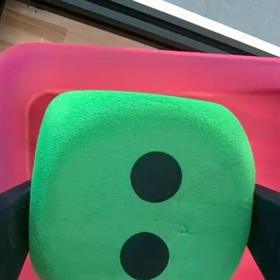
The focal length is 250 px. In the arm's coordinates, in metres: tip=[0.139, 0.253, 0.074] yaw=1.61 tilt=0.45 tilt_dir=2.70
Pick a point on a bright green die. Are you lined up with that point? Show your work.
Bright green die: at (141, 194)
Going straight down, the gripper lands at: (137, 186)
Error right in the picture ≈ -0.007 m
Error up in the picture ≈ 0.001 m
Picture right, in the arm's axes = (cos(yaw), sin(yaw)) = (cos(1.61), sin(1.61)) = (-0.039, 0.999)
Picture up, in the arm's axes = (-sin(yaw), cos(yaw)) = (-0.999, -0.039)
Move = error right · picture right + error up · picture up = -0.007 · (-0.039, 0.999) + 0.001 · (-0.999, -0.039) = (-0.001, -0.007) m
Target = tip + move = (0.139, 0.253) + (-0.001, -0.007) = (0.138, 0.246) m
Length of the move = √((-0.001)² + (-0.007)²) = 0.007 m
Lined up (within 0.02 m)? 0.007 < 0.02, so yes
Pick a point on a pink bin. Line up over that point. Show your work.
Pink bin: at (175, 78)
Going straight down, the gripper lands at: (137, 186)
Error right in the picture ≈ 0.049 m
Error up in the picture ≈ 0.069 m
Picture right, in the arm's axes = (cos(yaw), sin(yaw)) = (cos(1.61), sin(1.61)) = (-0.039, 0.999)
Picture up, in the arm's axes = (-sin(yaw), cos(yaw)) = (-0.999, -0.039)
Move = error right · picture right + error up · picture up = 0.049 · (-0.039, 0.999) + 0.069 · (-0.999, -0.039) = (-0.071, 0.046) m
Target = tip + move = (0.139, 0.253) + (-0.071, 0.046) = (0.068, 0.299) m
Length of the move = √((-0.071)² + 0.046²) = 0.085 m
Lined up already (within 0.02 m)? 0.085 ≥ 0.02, so no
